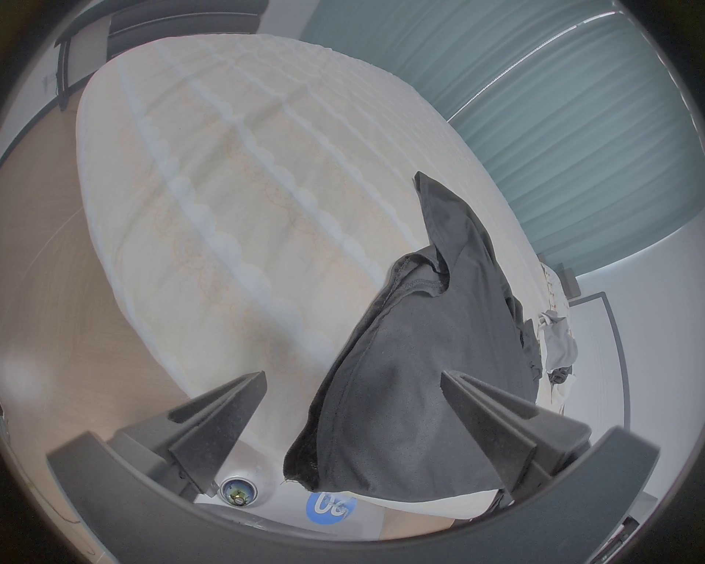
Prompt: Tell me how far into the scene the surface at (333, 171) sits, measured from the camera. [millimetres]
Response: 174 millimetres

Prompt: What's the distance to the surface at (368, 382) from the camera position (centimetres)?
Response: 11.9 centimetres

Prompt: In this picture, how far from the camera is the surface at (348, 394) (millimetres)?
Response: 110 millimetres

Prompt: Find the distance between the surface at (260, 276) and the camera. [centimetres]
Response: 11.3 centimetres

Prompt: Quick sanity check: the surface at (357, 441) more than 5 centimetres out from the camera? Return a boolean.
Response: true

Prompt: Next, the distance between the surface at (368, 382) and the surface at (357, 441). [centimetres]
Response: 4.2 centimetres

